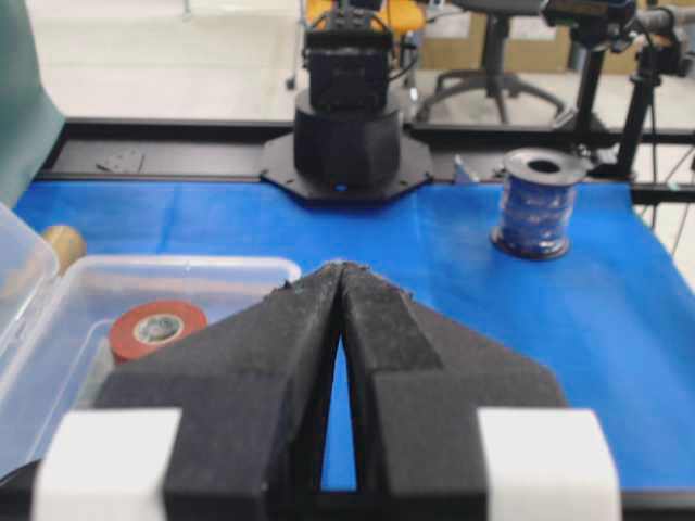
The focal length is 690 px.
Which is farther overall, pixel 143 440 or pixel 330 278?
pixel 330 278

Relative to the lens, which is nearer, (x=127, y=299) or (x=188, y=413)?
(x=188, y=413)

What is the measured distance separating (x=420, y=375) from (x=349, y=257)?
58.3 centimetres

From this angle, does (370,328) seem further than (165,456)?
Yes

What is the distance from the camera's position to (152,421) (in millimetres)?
80

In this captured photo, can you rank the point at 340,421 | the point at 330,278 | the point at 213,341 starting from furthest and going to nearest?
the point at 340,421, the point at 330,278, the point at 213,341

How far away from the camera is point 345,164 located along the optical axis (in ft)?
2.485

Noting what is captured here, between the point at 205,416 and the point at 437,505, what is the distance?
0.030m

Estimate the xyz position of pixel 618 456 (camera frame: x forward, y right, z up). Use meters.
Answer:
(0.464, 0.191, -0.135)

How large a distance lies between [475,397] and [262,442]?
0.027 m

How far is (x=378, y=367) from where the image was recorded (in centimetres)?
9.5

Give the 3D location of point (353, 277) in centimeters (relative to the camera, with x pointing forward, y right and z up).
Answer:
(14.8, 0.4, -0.5)

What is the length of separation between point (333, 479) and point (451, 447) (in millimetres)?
391

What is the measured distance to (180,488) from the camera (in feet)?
0.241

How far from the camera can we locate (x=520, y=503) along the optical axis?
73 mm

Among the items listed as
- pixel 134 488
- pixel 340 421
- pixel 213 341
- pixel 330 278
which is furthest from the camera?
pixel 340 421

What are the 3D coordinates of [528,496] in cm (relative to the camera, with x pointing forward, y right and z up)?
(7.3, 2.0, -2.5)

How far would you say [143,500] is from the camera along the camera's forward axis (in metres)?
0.073

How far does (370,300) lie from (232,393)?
0.045m

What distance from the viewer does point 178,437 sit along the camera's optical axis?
0.261 ft

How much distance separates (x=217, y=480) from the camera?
7.4 cm

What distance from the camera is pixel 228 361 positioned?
0.097 meters
